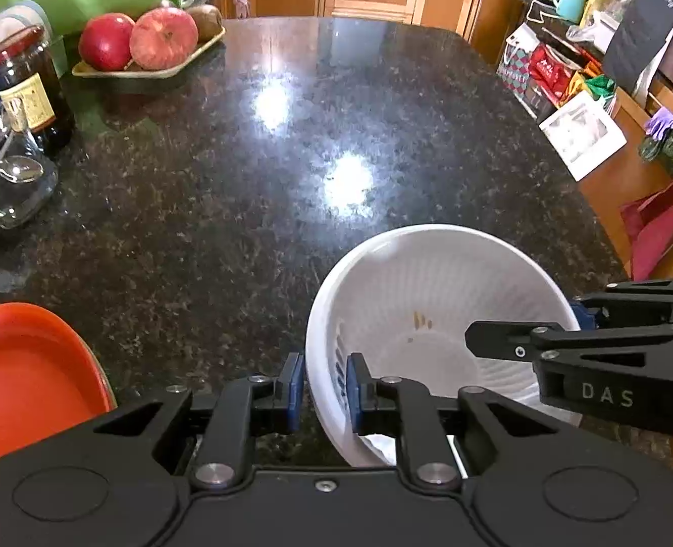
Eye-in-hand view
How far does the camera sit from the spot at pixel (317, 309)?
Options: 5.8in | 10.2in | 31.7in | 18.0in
5.8in
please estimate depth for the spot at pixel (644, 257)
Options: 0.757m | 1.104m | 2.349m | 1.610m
1.104m
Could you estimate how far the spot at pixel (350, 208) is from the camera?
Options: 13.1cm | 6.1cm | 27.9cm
27.9cm
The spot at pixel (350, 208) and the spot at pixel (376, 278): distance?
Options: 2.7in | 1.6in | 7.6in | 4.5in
4.5in
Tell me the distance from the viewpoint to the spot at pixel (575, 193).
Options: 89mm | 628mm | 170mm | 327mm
327mm
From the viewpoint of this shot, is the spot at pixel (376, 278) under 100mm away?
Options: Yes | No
No
